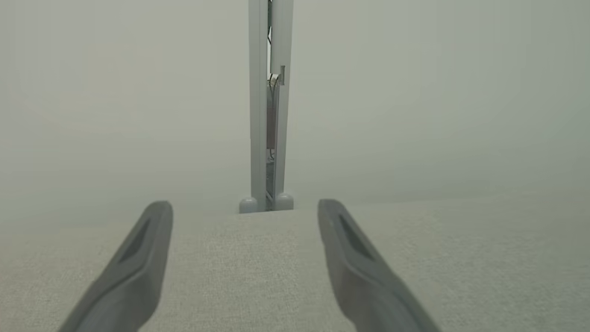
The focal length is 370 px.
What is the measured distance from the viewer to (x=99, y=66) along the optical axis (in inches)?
23.76

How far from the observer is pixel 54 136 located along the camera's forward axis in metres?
0.633

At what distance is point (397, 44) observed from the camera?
0.705m

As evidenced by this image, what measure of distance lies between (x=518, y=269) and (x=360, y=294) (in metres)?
0.366

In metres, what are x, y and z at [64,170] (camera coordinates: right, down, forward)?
(-0.447, 0.007, 0.661)

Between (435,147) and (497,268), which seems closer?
(497,268)

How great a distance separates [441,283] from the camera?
13.74 inches

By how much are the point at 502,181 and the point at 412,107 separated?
0.976ft

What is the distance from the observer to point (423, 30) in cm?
70.2

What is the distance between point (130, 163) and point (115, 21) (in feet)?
0.845

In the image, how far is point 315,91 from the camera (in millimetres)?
715

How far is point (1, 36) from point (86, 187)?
0.983ft

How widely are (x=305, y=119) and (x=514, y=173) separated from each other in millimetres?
496

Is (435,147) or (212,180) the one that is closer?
(212,180)

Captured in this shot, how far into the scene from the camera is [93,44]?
1.927 ft

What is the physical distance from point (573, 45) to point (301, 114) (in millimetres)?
540

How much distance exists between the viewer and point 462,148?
2.690ft

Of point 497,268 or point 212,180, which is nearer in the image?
point 497,268

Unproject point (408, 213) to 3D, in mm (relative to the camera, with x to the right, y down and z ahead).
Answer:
(144, 62, 489)

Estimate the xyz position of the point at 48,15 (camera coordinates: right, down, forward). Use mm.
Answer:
(-398, -246, 555)

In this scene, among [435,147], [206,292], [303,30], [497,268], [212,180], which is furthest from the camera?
[435,147]

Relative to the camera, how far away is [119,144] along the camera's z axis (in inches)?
26.17

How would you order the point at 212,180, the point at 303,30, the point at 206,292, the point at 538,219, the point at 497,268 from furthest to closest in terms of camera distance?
1. the point at 212,180
2. the point at 303,30
3. the point at 538,219
4. the point at 497,268
5. the point at 206,292
